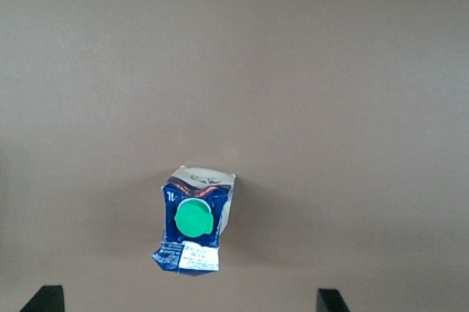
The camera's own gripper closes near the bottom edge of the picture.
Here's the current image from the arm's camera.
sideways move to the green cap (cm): 1.3 left
